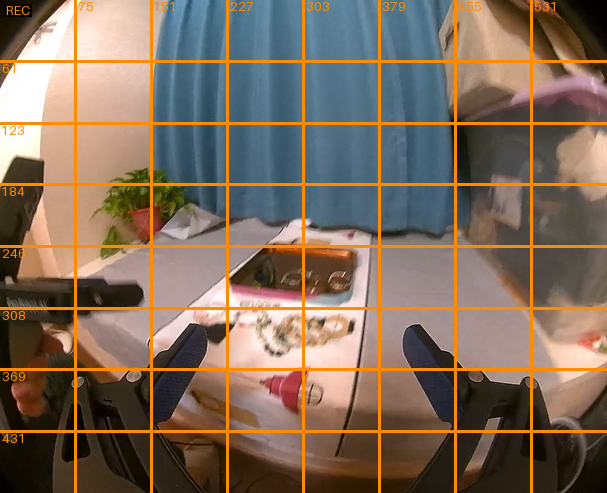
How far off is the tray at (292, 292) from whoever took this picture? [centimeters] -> 45.7 cm
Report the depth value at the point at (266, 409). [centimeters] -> 25.5 cm
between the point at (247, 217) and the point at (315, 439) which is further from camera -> the point at (247, 217)
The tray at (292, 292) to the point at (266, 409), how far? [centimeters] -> 24.1 cm
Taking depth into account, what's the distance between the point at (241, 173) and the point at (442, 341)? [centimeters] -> 89.0 cm
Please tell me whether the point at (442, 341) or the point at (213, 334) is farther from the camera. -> the point at (213, 334)
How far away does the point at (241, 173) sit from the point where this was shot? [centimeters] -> 88.7 cm
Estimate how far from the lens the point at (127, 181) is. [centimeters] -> 69.5 cm
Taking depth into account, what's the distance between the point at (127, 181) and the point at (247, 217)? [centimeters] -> 54.9 cm
